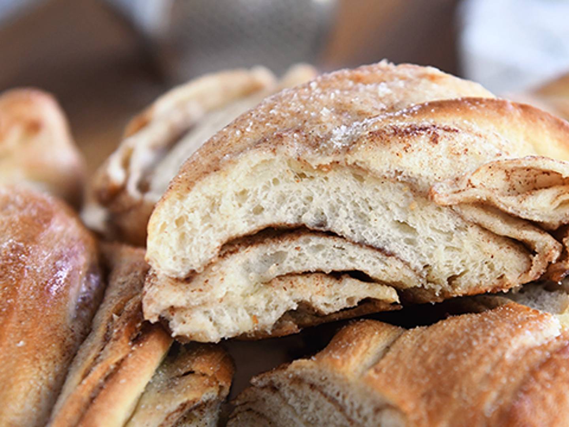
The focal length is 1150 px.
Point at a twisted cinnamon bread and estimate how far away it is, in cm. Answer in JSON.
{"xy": [173, 144], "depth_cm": 30.3}
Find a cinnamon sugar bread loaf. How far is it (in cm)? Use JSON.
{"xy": [371, 203], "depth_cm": 21.9}
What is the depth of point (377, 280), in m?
0.223
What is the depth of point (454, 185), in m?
0.215
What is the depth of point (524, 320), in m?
0.213
